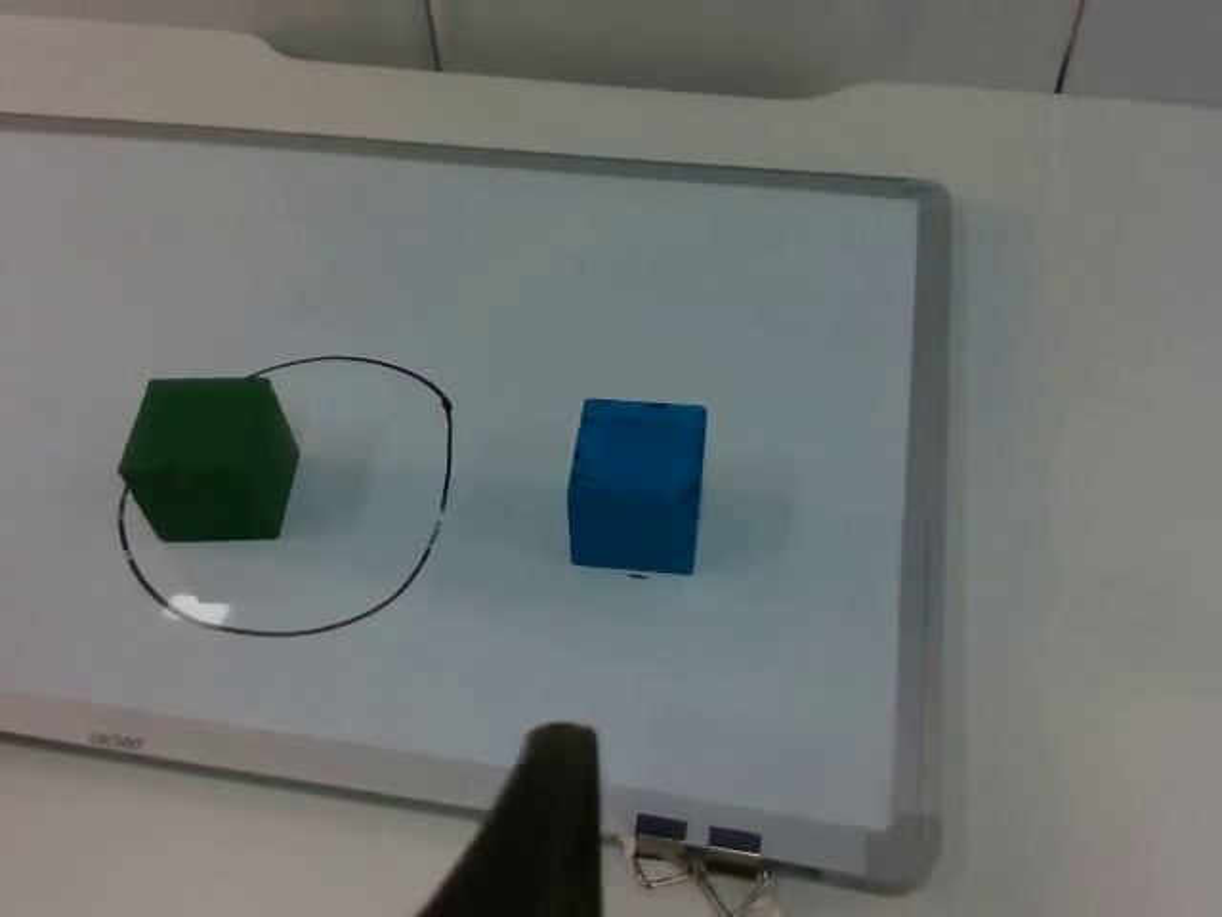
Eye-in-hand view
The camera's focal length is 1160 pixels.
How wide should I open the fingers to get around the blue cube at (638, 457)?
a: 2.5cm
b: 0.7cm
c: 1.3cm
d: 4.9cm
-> d: 4.9cm
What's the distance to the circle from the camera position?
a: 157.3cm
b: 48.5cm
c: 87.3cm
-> b: 48.5cm
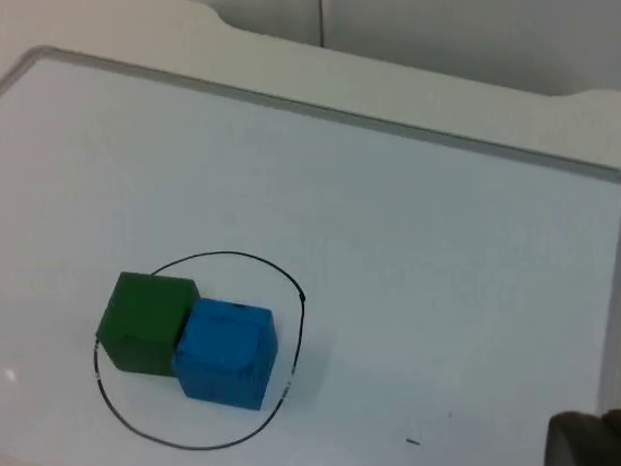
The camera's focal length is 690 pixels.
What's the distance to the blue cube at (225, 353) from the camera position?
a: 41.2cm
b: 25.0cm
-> a: 41.2cm
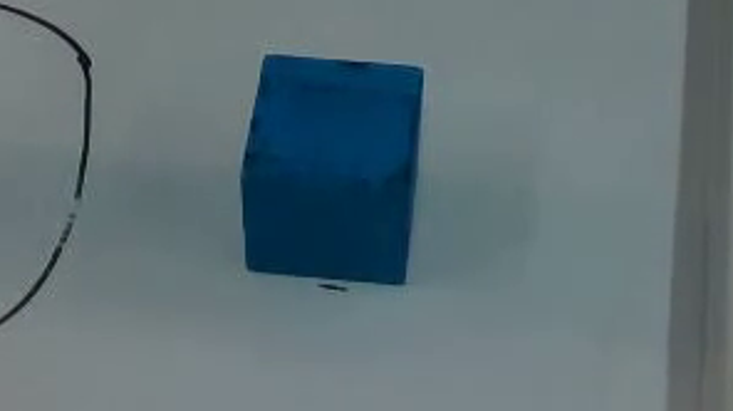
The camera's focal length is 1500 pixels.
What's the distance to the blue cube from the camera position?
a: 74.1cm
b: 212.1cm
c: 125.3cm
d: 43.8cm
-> d: 43.8cm
